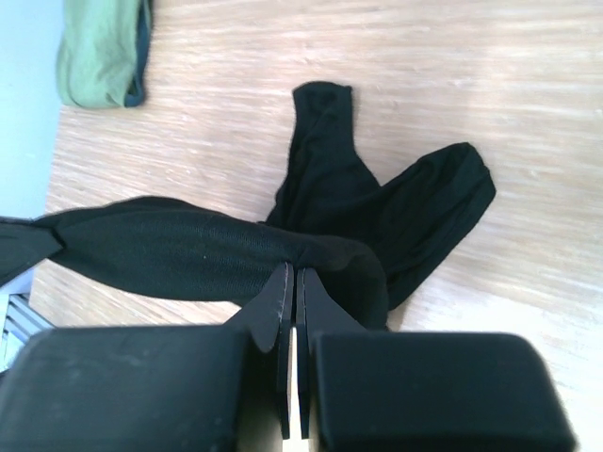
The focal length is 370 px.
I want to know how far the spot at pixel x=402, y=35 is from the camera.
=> 33.6 cm
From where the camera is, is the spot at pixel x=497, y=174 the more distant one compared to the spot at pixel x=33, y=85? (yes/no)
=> No
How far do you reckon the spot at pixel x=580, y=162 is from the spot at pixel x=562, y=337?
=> 12.8 cm
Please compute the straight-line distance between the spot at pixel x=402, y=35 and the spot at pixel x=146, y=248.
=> 29.3 cm
